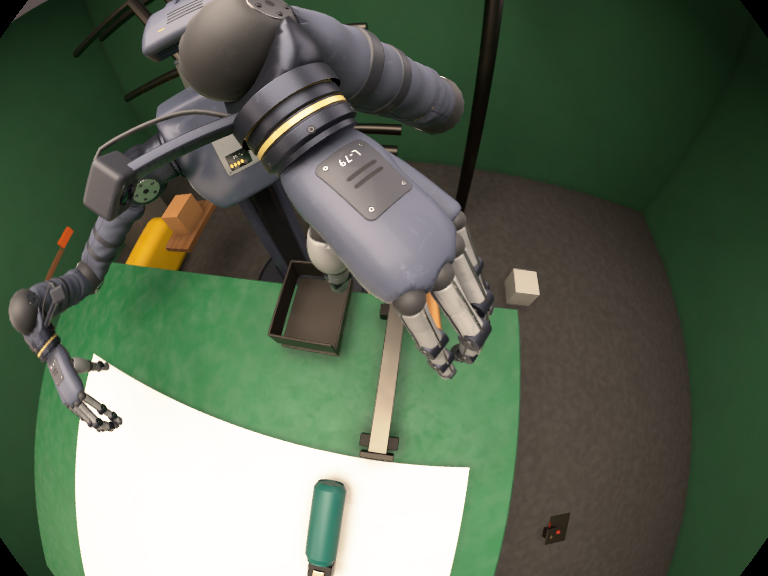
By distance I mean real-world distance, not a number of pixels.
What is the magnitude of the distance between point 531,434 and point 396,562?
1017 millimetres

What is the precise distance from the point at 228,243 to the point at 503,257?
1.771 m

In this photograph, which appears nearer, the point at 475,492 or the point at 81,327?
the point at 475,492

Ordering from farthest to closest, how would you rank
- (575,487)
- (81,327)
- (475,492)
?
(575,487) → (81,327) → (475,492)

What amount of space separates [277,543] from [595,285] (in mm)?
1985

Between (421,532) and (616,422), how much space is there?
1427mm

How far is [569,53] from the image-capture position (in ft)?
3.021

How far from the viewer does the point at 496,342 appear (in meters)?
0.557

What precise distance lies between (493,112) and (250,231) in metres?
1.803

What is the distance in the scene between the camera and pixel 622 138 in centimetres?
125.8

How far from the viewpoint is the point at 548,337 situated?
50.90 inches

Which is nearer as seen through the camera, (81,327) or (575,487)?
(81,327)

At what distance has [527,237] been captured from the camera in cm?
159.9

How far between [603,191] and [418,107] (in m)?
2.459

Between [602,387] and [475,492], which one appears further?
[602,387]

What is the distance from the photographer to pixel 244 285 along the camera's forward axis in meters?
0.641

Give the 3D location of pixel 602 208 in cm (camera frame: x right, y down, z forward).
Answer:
(184.2, -67.0, 174.7)

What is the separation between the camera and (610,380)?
114.4cm

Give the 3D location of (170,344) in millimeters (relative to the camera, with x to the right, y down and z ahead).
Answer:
(-565, 149, 567)

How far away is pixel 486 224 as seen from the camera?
5.408ft

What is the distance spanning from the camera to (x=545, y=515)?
2.813 feet

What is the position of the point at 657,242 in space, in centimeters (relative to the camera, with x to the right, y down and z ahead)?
(241.7, -40.2, 155.6)

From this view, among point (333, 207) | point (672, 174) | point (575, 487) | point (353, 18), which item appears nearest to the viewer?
point (333, 207)
